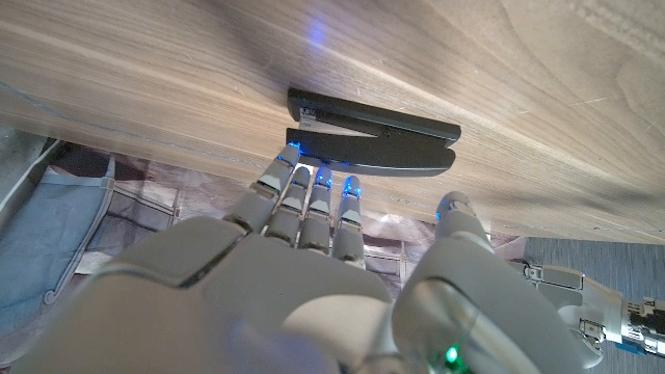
Looking at this photo, what's the depth of point (149, 150)? Roughly is fine. Answer: Depth: 50 centimeters.
What distance separates point (134, 39) from the camera? Roughly is fine. Answer: It's 16 centimeters away.
From this vantage point, how far off is point (157, 20)? Roughly is fine. Answer: Approximately 14 centimeters.
Compute the norm of the vector from point (511, 157) to point (134, 39). Roughly is fine. Answer: It's about 34 centimeters.
